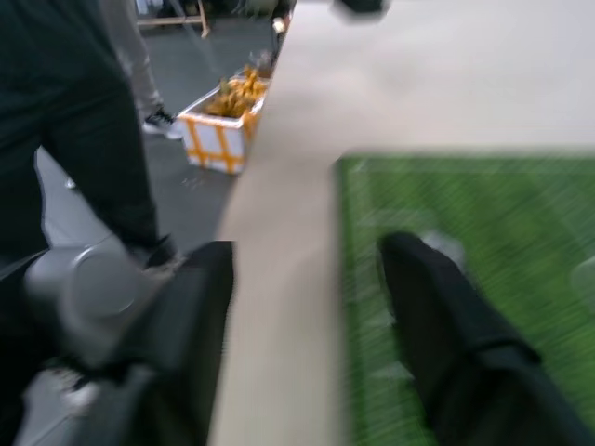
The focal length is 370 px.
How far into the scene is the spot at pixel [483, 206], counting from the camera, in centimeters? 19.4 cm
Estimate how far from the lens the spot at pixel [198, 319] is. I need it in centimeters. 7.0 cm
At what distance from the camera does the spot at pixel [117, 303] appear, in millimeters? 325 mm
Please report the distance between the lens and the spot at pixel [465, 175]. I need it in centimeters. 21.5 cm
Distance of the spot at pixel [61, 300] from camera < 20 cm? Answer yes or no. no
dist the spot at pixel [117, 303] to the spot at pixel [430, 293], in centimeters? 31.8 cm
